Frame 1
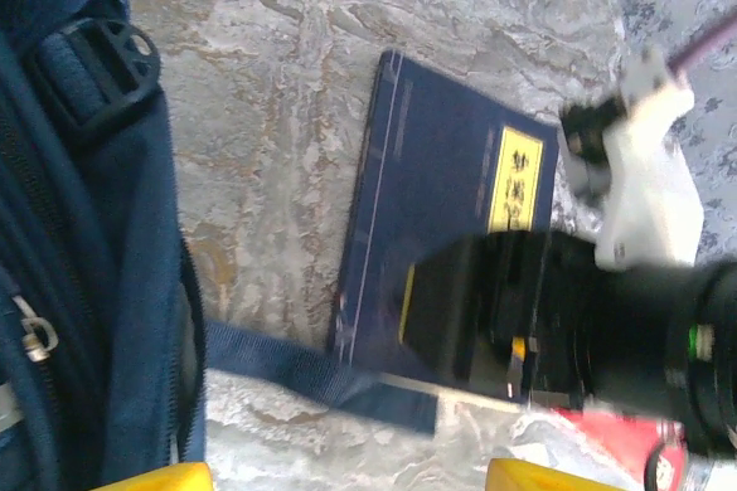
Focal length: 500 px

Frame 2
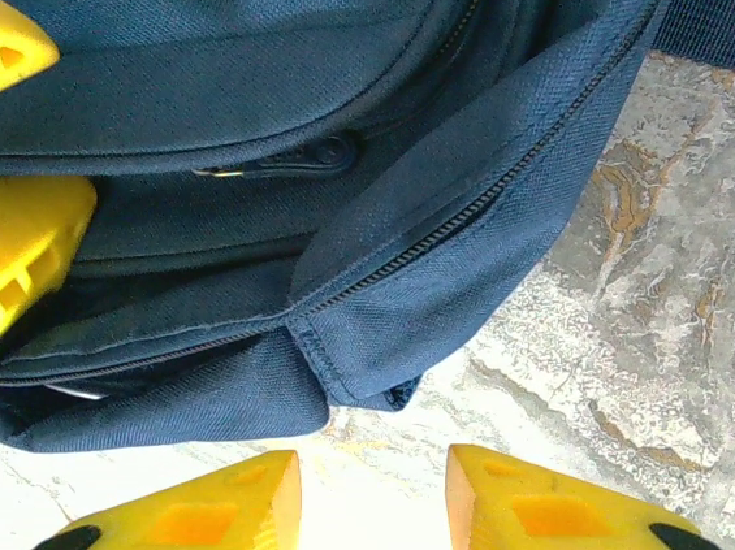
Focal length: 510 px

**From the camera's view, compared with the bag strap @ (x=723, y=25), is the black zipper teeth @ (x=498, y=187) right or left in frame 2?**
left

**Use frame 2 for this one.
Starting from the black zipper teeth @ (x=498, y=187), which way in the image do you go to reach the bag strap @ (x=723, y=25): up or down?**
up

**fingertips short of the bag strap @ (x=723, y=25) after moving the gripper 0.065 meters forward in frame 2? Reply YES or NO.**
YES

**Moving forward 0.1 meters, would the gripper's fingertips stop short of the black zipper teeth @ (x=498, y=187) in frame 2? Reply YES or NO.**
NO

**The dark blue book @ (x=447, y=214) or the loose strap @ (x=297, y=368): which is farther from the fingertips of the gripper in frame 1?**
the dark blue book

